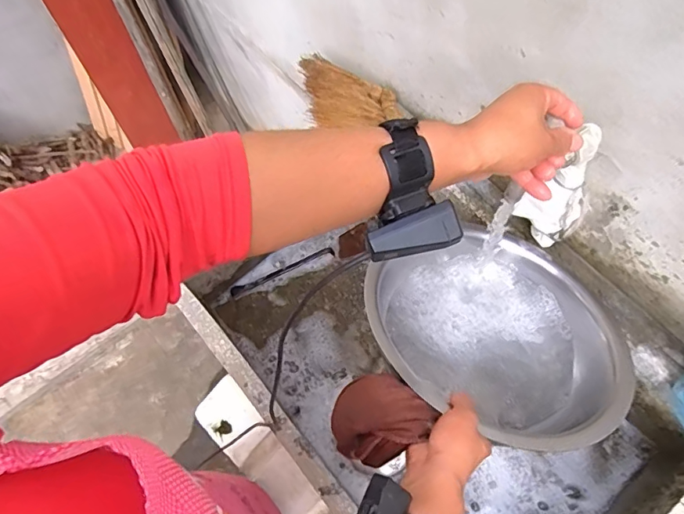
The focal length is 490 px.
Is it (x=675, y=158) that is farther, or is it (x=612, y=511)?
(x=612, y=511)

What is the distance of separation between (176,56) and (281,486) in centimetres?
133.1

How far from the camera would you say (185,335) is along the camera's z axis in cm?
151.5

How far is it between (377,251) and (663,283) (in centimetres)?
47.0

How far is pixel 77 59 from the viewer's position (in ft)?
4.968

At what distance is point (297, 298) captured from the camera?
0.957 metres

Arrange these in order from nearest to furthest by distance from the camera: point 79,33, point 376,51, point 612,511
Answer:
point 612,511, point 376,51, point 79,33

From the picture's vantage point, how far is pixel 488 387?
2.190 feet

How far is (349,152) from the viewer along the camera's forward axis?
1.114 ft

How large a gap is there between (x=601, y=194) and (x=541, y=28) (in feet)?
0.719

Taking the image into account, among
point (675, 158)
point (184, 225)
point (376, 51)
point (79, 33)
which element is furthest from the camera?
point (79, 33)

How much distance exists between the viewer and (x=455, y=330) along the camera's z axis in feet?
2.306

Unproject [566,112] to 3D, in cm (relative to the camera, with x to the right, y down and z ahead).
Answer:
(19.8, -12.7, 43.2)

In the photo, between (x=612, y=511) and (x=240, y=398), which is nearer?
(x=612, y=511)

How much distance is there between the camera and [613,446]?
2.630 ft

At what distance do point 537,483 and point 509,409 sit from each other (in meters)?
0.228

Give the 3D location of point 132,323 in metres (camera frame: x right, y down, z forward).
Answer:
(-0.639, 0.202, 1.493)

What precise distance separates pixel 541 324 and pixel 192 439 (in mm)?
1089

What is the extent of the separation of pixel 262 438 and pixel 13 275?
0.748 metres

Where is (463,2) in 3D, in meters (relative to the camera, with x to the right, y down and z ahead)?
(0.154, -0.321, 0.619)

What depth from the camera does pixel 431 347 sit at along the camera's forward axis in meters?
0.686

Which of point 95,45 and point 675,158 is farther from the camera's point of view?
point 95,45

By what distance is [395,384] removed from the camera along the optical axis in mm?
519
